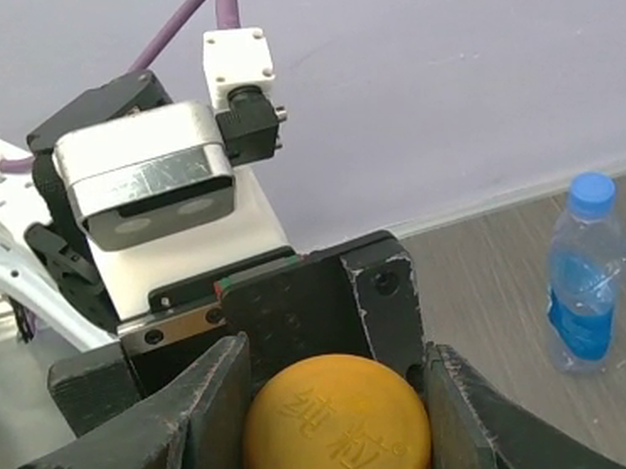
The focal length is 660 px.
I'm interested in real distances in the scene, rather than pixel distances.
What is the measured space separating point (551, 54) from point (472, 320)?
311 millimetres

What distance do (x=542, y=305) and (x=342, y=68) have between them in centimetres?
32.7

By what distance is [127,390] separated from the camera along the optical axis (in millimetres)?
190

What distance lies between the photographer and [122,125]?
0.572 feet

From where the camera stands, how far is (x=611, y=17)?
71.0cm

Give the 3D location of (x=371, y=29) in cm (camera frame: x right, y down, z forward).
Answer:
(6.0, -20.9, 68.6)

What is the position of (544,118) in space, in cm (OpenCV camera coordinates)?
(27.9, -14.0, 78.7)

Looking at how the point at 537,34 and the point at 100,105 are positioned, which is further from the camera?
the point at 537,34

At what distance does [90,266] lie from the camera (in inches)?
13.05

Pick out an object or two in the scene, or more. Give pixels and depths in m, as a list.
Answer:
- orange-amber cap (335, 439): 0.123 m

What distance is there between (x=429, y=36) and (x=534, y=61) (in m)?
0.130

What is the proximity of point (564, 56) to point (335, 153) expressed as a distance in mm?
280

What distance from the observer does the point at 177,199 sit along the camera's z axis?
0.579 ft

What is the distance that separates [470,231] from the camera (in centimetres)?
76.8

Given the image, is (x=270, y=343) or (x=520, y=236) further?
(x=520, y=236)

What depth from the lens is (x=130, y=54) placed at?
671mm

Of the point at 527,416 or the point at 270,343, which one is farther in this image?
the point at 270,343

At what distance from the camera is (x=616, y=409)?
0.569m
